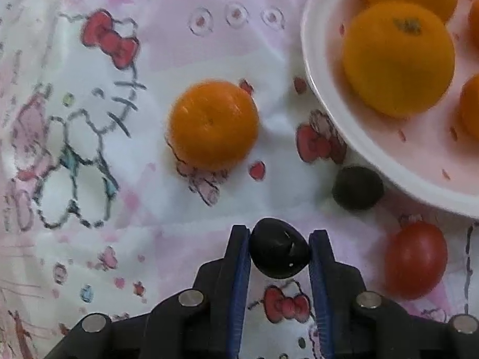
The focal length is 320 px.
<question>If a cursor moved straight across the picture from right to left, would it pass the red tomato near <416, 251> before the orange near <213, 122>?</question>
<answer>yes</answer>
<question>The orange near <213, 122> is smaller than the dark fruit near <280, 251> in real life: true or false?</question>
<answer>false</answer>
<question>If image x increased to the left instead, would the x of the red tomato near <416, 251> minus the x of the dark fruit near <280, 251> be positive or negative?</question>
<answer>negative</answer>
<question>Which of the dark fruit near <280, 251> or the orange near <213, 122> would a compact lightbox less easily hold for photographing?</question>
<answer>the orange</answer>
